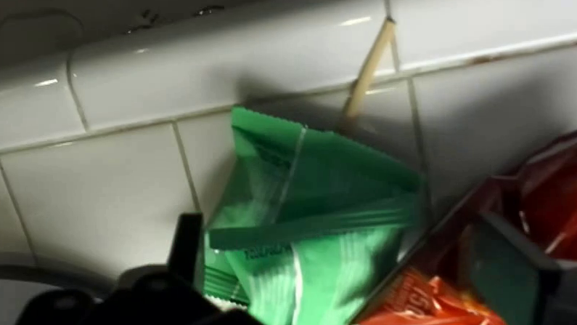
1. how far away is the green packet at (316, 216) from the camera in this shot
roughly 22.0 centimeters
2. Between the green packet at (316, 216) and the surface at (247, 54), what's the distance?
roughly 7.7 centimeters
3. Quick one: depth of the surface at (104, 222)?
roughly 28.3 centimeters
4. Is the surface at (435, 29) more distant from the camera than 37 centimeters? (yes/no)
no
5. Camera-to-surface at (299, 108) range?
roughly 23.9 centimeters
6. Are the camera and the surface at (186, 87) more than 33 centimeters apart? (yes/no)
no
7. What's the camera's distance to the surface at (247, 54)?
roughly 23.5 centimeters
